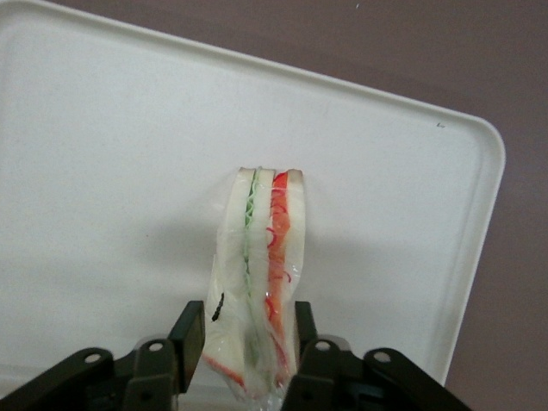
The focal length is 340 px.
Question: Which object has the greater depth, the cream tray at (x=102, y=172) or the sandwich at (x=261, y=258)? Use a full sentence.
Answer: Depth comparison of the cream tray at (x=102, y=172) and the sandwich at (x=261, y=258): the farther is the cream tray.

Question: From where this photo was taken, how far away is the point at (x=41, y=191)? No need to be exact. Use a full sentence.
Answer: Looking through the camera, the point at (x=41, y=191) is about 23 centimeters away.

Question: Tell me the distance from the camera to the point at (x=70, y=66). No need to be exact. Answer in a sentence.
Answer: The distance from the camera to the point at (x=70, y=66) comes out to 22 centimeters.

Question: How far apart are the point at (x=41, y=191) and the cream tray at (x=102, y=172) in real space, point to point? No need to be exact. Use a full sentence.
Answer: The real-world distance between the point at (x=41, y=191) and the cream tray at (x=102, y=172) is approximately 4 centimeters.

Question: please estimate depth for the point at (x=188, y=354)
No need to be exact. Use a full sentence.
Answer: The range from the camera to the point at (x=188, y=354) is 13 centimeters.

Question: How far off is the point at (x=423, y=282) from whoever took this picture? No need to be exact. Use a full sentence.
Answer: In this image, the depth of the point at (x=423, y=282) is roughly 27 centimeters.

